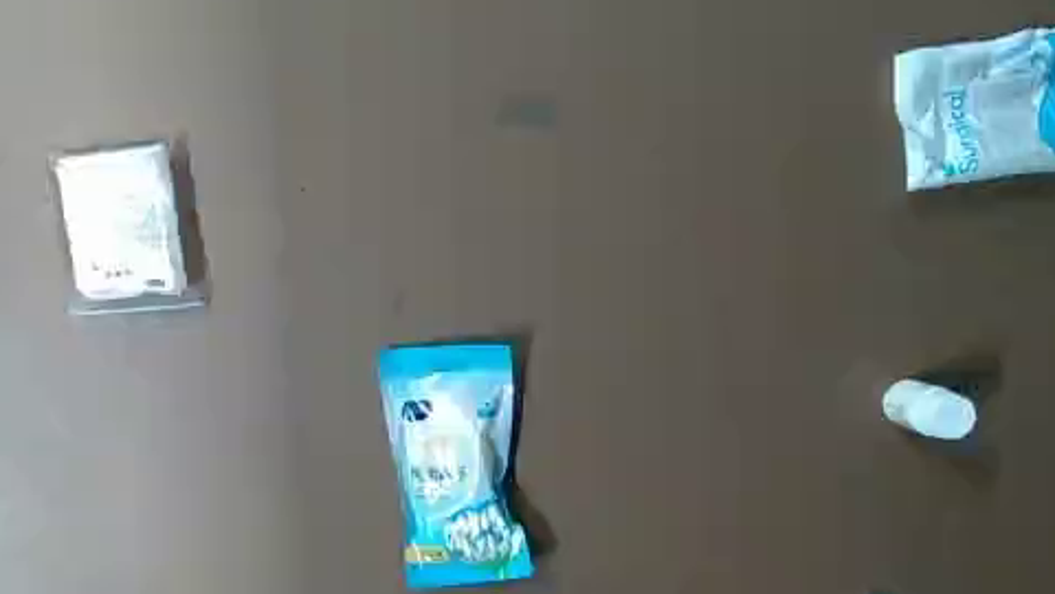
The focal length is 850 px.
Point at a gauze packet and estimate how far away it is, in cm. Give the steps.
Pixel: (447, 394)
Endpoints: (443, 345), (466, 584)
Apparent span = sqrt((466 - 443)**2 + (584 - 345)**2) = 240 px
True span ~ 17.2 cm
Distance = focal length * true span / apparent span = 850 * 17.2 / 240 = 60.9 cm
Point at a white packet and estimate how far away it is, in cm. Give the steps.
Pixel: (983, 108)
Endpoints: (982, 41), (1000, 175)
Apparent span = sqrt((1000 - 982)**2 + (175 - 41)**2) = 135 px
True span ~ 8.7 cm
Distance = focal length * true span / apparent span = 850 * 8.7 / 135 = 54.8 cm
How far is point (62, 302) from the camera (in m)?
0.600
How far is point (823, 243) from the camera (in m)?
0.579
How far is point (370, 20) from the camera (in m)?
0.563
